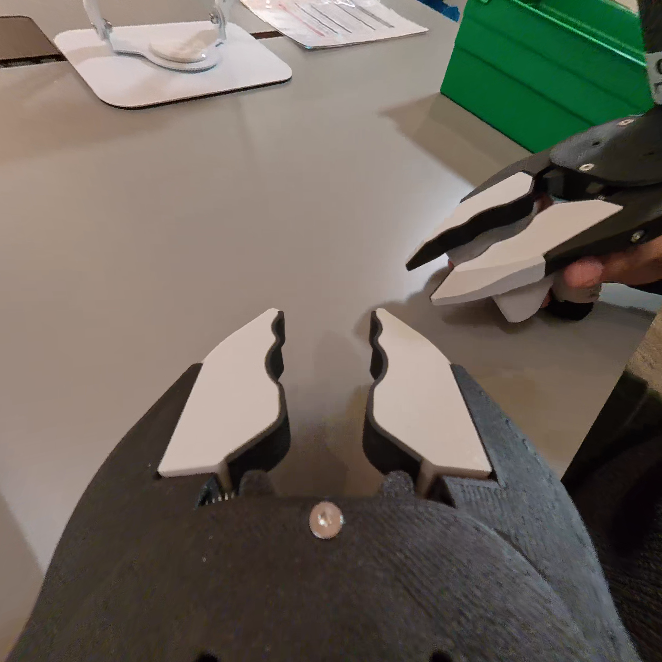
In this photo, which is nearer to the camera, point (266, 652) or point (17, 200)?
point (266, 652)

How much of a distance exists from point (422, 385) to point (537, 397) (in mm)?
166

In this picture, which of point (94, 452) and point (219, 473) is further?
point (94, 452)

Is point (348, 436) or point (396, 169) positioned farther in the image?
point (396, 169)

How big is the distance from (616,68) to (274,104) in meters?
0.35

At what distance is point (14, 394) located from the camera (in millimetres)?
148

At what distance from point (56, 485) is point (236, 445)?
0.14m

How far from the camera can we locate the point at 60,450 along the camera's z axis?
0.460ft

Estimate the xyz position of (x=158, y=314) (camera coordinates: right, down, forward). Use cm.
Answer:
(-11.3, -1.1, 18.2)

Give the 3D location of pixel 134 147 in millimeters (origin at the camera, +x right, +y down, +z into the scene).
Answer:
(-178, -167, 252)

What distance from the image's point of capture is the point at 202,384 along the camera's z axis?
0.08 m

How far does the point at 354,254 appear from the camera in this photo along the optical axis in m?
0.23

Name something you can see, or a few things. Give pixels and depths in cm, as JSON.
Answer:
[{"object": "green bin", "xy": [537, 82], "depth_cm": 31.7}, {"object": "paper sheet", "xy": [333, 25], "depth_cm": 45.6}, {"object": "bare grey tabletop", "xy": [214, 214], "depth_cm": 23.0}]

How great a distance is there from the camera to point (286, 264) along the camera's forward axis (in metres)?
0.22

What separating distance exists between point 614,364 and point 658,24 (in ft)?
0.68

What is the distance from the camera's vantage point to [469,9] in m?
0.33

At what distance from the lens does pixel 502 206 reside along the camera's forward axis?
0.566 ft

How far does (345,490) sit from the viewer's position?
152 mm
